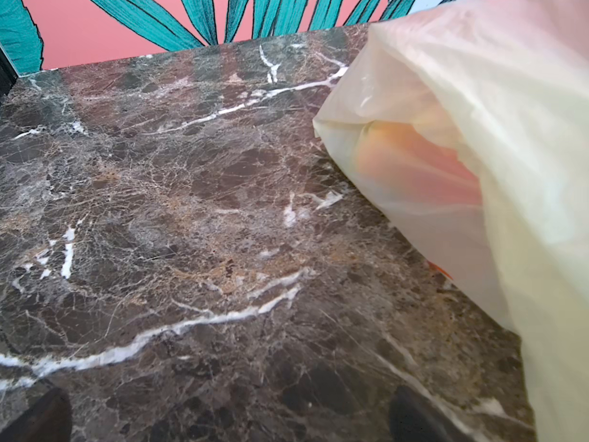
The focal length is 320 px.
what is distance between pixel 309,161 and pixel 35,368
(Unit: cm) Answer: 20.3
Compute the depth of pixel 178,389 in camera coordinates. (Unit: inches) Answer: 5.7
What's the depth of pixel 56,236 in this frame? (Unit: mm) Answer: 190
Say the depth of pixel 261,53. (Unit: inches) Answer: 13.0
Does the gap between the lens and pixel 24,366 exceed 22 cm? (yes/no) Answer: no
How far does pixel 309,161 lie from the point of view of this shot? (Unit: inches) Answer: 9.3
